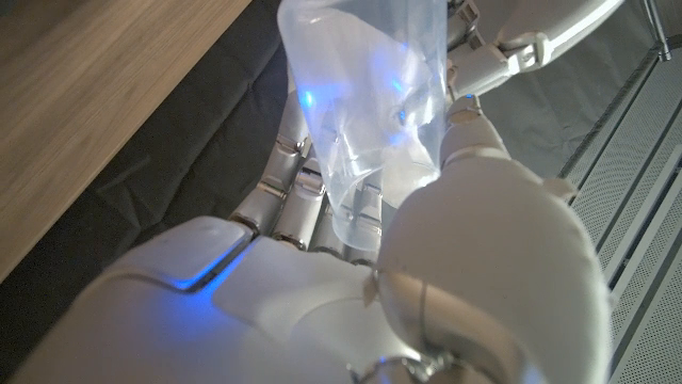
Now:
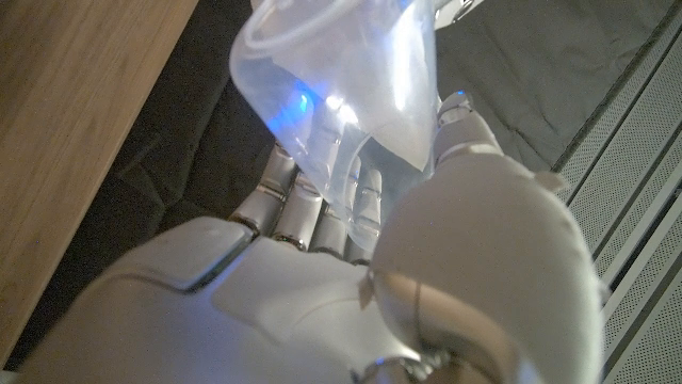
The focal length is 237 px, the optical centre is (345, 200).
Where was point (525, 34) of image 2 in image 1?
[493, 112]
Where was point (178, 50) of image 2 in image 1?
[185, 83]
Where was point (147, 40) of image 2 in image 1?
[159, 72]
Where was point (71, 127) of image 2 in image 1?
[65, 141]
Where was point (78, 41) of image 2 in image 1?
[96, 67]
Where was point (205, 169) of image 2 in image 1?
[190, 194]
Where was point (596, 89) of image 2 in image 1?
[551, 163]
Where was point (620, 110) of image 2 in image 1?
[571, 184]
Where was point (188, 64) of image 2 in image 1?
[192, 96]
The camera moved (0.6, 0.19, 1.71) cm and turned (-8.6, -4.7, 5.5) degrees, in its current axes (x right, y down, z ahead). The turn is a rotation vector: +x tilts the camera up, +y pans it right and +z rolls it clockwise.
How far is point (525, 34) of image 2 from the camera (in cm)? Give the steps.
Match in image 1: (493, 112)
Lens distortion: small, but non-square pixels can throw off triangulation
Depth ≈ 50.7 cm
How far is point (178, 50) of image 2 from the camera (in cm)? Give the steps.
Match in image 1: (185, 83)
Lens distortion: small, but non-square pixels can throw off triangulation
Depth ≈ 36.8 cm
